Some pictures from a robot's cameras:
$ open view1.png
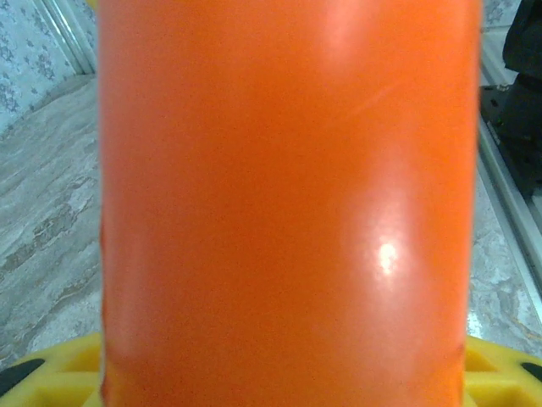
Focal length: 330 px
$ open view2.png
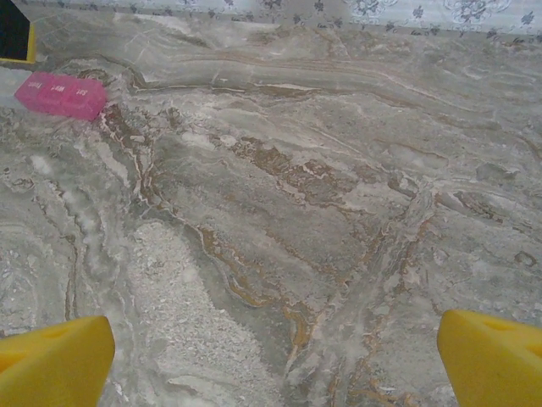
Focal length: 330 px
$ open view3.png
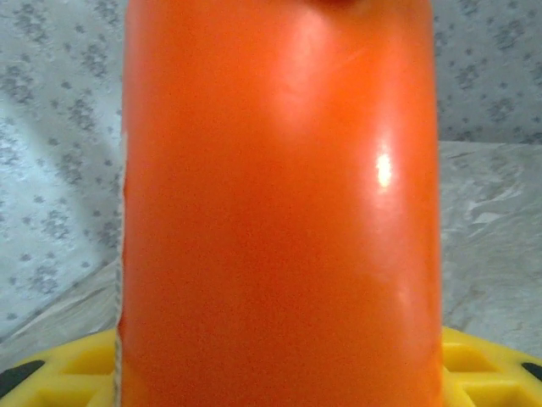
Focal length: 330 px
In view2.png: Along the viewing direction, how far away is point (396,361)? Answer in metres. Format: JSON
{"answer_m": 0.220}
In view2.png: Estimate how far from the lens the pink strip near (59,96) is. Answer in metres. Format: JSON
{"answer_m": 0.339}
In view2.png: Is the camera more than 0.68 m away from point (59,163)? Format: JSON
{"answer": false}
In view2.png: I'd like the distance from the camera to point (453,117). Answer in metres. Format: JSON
{"answer_m": 0.320}
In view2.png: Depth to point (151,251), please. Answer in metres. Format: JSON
{"answer_m": 0.271}
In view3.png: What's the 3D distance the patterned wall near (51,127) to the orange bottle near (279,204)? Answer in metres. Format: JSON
{"answer_m": 0.562}
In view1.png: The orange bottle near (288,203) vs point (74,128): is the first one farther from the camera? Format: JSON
{"answer": false}
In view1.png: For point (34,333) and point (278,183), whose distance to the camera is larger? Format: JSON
{"answer": "point (34,333)"}
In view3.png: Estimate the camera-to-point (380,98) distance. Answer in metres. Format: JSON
{"answer_m": 0.050}
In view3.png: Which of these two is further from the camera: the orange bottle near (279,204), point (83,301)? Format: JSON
{"answer": "point (83,301)"}
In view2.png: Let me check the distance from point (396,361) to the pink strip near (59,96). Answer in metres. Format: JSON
{"answer_m": 0.392}
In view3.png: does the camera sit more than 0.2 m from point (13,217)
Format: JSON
{"answer": true}
